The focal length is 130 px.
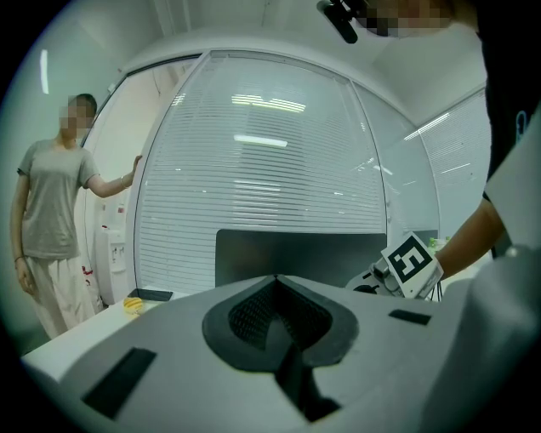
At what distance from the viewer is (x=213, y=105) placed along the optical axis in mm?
487

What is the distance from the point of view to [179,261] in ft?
1.34

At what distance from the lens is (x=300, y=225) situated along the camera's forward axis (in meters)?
0.51

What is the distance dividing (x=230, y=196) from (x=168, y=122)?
20.37 inches

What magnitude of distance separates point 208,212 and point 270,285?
0.42m

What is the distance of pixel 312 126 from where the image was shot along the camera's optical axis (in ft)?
1.86

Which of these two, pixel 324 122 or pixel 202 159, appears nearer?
pixel 202 159

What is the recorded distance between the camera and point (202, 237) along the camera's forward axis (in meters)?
0.43

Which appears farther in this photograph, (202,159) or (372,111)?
(372,111)

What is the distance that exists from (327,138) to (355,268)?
0.66m

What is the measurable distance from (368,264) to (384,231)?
242 mm

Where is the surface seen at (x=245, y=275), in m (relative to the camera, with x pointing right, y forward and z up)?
(-0.086, 0.414, -0.201)

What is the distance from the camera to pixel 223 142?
480 mm

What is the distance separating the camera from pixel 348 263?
0.48 m

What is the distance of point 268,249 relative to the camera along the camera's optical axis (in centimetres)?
43.3

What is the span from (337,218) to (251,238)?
0.39m

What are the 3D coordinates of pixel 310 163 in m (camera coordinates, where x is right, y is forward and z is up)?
(0.179, 0.540, 0.239)

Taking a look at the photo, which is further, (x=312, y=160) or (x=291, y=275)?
(x=312, y=160)

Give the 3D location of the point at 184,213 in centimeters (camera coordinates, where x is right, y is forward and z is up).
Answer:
(-32.3, 43.0, 1.1)

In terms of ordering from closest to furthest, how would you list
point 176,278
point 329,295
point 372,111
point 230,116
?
1. point 329,295
2. point 176,278
3. point 230,116
4. point 372,111

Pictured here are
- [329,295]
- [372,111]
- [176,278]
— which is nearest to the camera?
[329,295]

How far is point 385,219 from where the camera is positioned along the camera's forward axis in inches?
23.24

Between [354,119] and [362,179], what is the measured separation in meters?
0.46
